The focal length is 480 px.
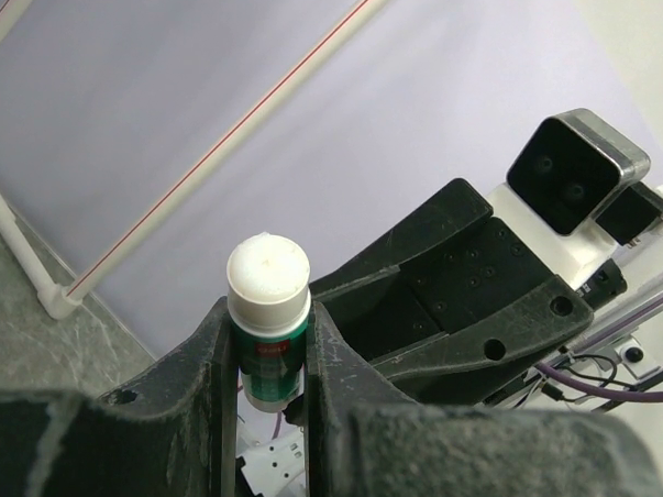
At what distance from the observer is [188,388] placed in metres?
0.078

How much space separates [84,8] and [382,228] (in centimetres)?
58.2

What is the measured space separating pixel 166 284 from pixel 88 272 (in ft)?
0.646

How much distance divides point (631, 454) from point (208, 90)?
0.777 m

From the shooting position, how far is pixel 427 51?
73.9 centimetres

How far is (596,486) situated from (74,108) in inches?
34.13

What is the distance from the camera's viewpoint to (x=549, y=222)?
0.224 metres

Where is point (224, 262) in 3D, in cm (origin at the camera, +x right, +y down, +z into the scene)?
(-18.7, 2.4, 81.6)

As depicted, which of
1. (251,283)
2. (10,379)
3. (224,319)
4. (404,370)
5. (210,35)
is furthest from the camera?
(210,35)

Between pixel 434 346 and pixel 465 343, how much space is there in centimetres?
1.3

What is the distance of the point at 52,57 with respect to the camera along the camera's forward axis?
718 millimetres

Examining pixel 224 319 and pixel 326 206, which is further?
pixel 326 206

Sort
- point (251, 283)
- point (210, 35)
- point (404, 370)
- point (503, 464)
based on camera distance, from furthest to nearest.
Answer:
point (210, 35) → point (404, 370) → point (251, 283) → point (503, 464)

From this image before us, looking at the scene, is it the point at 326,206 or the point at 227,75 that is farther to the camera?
the point at 326,206

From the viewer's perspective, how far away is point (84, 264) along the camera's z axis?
81.7 centimetres

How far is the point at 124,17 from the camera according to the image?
702mm

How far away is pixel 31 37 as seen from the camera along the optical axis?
0.709m

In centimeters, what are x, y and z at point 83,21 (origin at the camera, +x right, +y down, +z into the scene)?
(-38.4, -35.0, 70.3)

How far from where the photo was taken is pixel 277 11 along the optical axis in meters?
0.703

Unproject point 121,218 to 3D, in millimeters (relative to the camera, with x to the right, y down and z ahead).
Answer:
(-362, -52, 792)

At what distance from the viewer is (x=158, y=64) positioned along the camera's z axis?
72.3 cm

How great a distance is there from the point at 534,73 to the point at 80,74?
71.2cm

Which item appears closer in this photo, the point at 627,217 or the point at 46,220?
the point at 627,217
